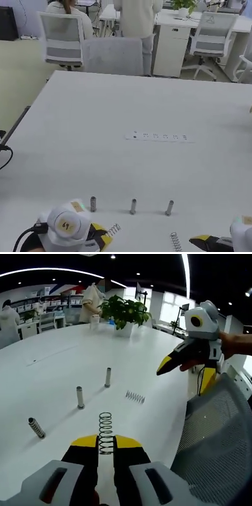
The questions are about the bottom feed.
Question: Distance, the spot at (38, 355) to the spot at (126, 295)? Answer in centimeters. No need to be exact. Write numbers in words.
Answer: Six hundred forty-two centimetres

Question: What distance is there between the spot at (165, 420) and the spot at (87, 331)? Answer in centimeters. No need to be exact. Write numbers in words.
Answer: Ninety-one centimetres

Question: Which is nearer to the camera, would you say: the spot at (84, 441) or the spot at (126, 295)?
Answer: The spot at (84, 441)

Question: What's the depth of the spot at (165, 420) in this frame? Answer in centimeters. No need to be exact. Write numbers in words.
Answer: Twenty-six centimetres

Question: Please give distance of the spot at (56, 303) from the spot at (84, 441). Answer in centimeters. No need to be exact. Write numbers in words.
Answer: Six hundred nine centimetres

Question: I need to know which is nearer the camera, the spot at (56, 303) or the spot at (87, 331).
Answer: The spot at (87, 331)

